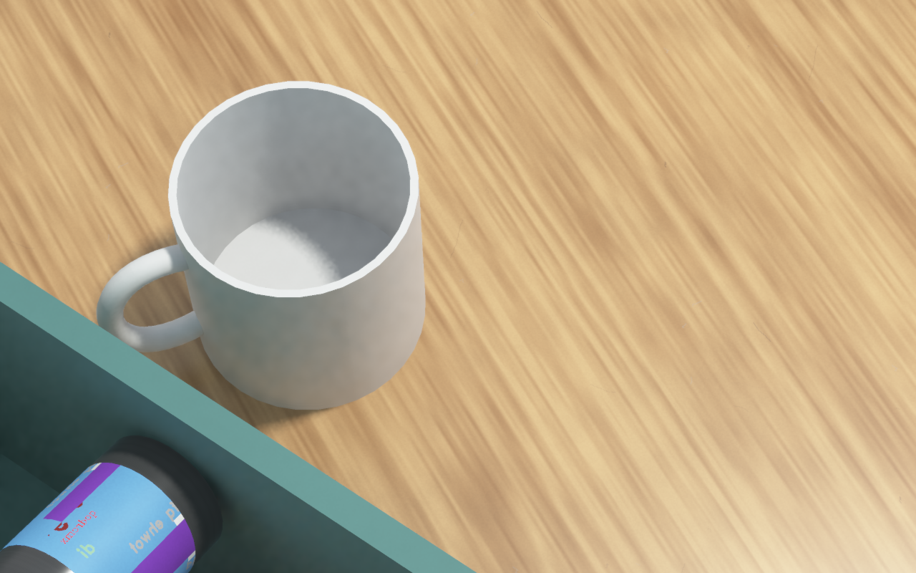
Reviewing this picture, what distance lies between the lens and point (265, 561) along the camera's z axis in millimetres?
829

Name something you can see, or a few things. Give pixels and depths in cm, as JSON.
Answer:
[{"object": "mug", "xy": [290, 226], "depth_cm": 98.5}]

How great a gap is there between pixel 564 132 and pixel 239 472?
11.55 inches

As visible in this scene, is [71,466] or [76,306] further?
[76,306]

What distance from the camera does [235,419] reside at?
2.500 ft

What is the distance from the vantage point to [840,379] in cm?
95.4

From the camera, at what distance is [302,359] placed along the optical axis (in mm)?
913

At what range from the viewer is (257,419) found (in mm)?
950

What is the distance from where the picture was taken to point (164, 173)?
3.289ft

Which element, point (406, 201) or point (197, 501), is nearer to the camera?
point (197, 501)

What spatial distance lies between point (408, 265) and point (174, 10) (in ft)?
0.67

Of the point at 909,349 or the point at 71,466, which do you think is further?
the point at 909,349

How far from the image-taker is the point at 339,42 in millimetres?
1031

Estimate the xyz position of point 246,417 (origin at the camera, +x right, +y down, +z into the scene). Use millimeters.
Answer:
(-82, 51, 950)

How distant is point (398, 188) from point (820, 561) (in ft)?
0.69

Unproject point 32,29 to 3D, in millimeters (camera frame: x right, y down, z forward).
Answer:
(-180, -109, 1037)

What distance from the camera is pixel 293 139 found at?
94.2 cm

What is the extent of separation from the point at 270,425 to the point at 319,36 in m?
0.18
